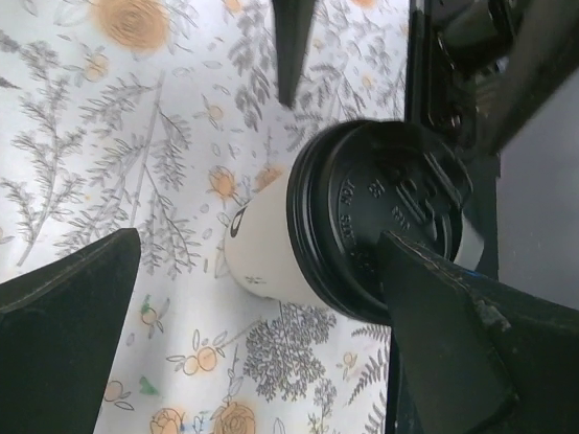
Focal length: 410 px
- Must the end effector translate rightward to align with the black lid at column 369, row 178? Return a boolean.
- True
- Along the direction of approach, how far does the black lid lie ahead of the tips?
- 23mm.
